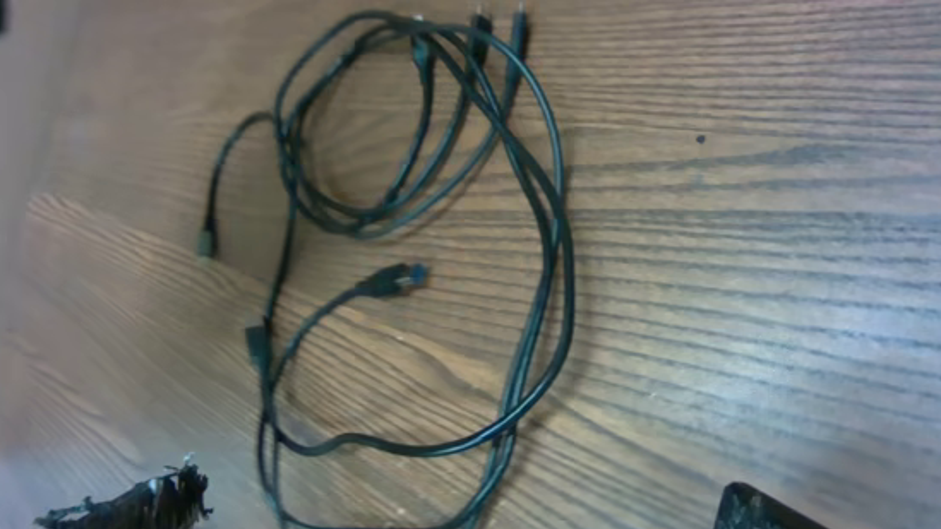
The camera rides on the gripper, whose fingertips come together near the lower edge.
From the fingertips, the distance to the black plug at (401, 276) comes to 8.4 in.
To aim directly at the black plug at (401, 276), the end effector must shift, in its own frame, down.
